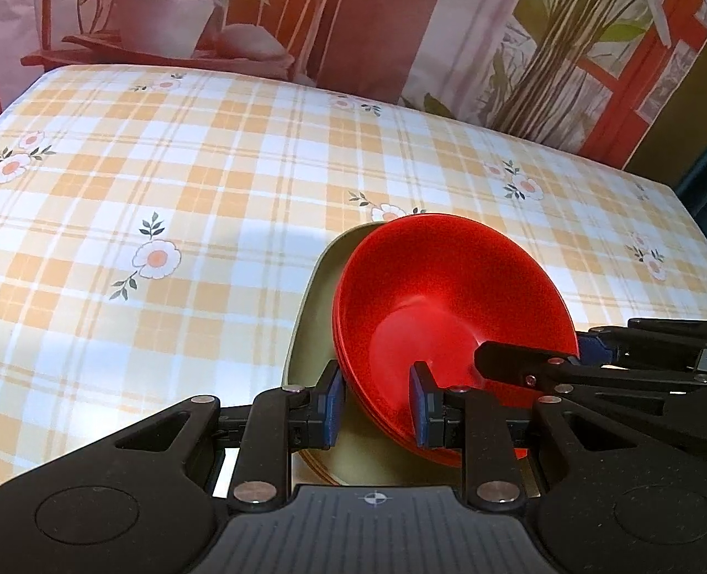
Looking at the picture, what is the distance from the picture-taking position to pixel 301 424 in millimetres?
100

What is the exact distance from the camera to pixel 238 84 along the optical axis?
0.382 m

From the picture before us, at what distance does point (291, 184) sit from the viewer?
0.305 metres

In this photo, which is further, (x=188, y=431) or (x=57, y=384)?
(x=57, y=384)

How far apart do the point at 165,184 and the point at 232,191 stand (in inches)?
2.06

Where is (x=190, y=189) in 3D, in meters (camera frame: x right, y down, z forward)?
(-0.119, -0.070, 0.278)

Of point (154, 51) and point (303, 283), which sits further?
point (154, 51)

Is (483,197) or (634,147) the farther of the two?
(634,147)

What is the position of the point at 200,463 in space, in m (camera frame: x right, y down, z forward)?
(-0.032, 0.037, 0.076)

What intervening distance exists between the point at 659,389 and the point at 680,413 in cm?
2.1

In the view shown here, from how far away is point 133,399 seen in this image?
7.33 inches

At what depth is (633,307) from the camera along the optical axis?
0.323 metres

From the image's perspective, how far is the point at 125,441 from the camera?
73mm

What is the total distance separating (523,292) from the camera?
7.69 inches

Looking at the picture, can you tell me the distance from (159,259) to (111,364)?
0.075m

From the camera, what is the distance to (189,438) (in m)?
0.076

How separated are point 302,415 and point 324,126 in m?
0.319

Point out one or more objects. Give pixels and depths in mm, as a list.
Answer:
- table [164, 187]: 273 mm
- olive-green plate [310, 336]: 185 mm
